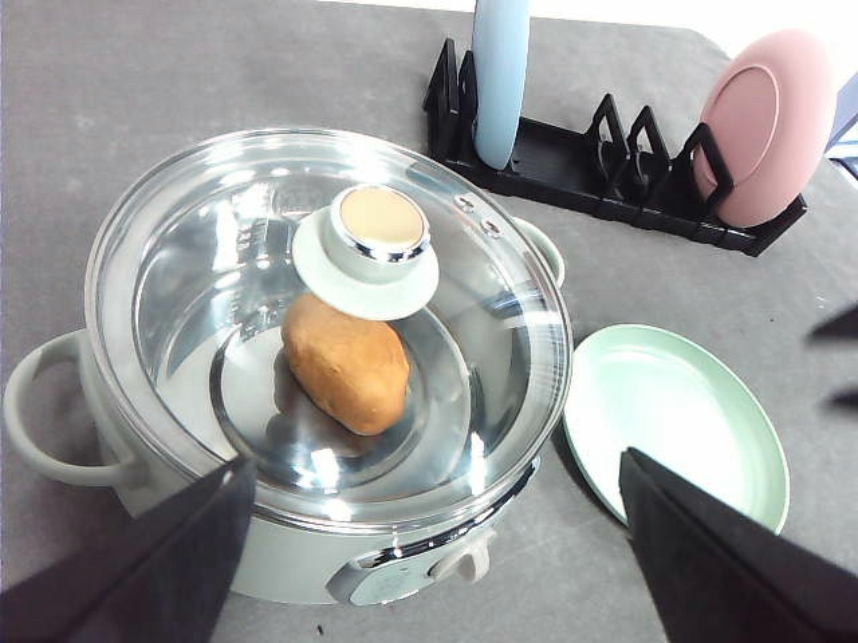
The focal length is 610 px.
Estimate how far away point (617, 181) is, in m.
0.656
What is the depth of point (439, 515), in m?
0.266
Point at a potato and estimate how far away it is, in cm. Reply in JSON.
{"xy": [346, 361], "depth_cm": 33.4}
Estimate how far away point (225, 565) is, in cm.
11.0
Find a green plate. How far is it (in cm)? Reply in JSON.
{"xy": [650, 391], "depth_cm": 53.9}
